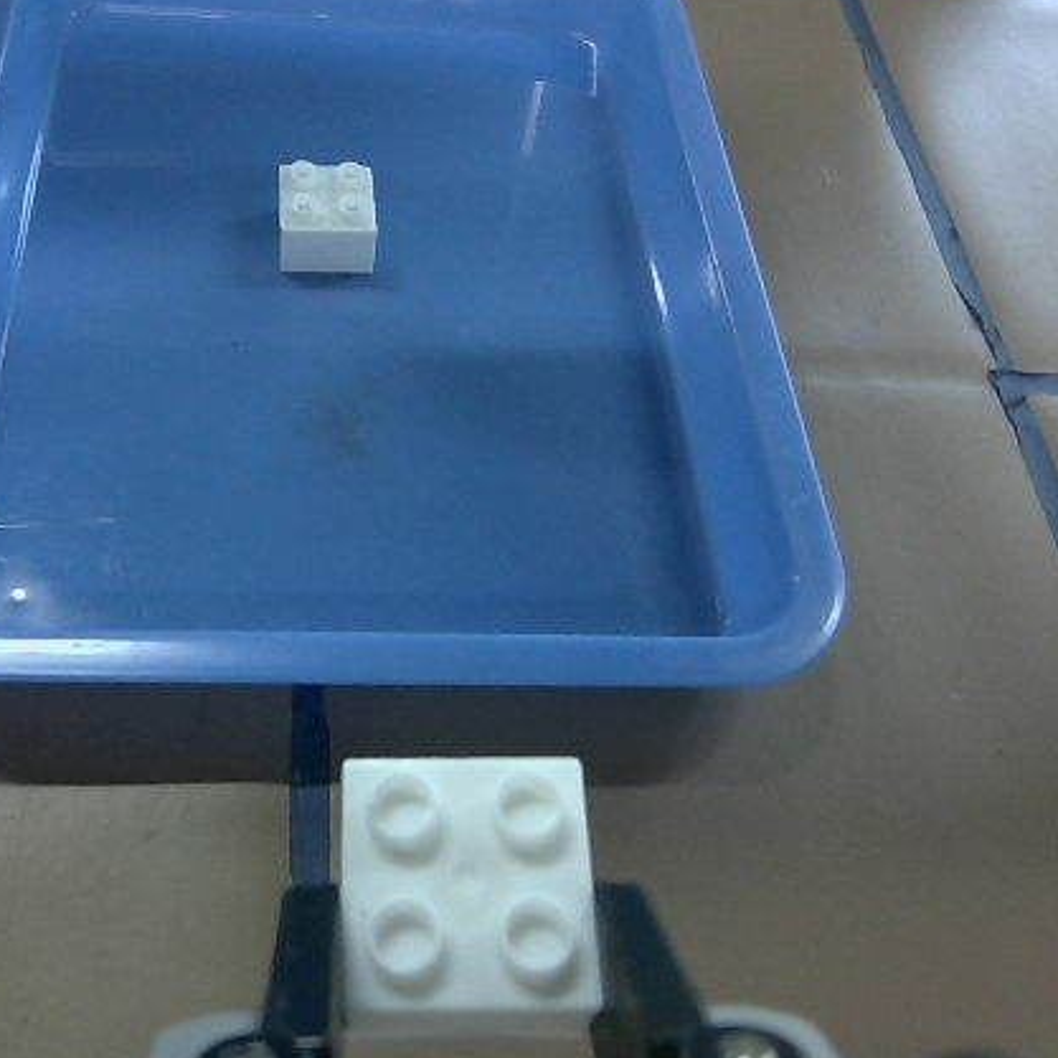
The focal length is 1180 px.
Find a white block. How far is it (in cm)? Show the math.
Location: (465, 866)
Opposite edges: (470, 759), (470, 1033)
Apparent size = 1033 - 759 = 274 px
True size ~ 3.3 cm
Depth = focal length * true size / apparent size = 1180 * 3.3 / 274 = 14.2 cm
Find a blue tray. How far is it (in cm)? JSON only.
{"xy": [511, 457], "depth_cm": 37.1}
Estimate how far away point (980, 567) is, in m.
0.365
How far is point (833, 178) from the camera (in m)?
0.461
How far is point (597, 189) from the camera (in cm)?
44.3
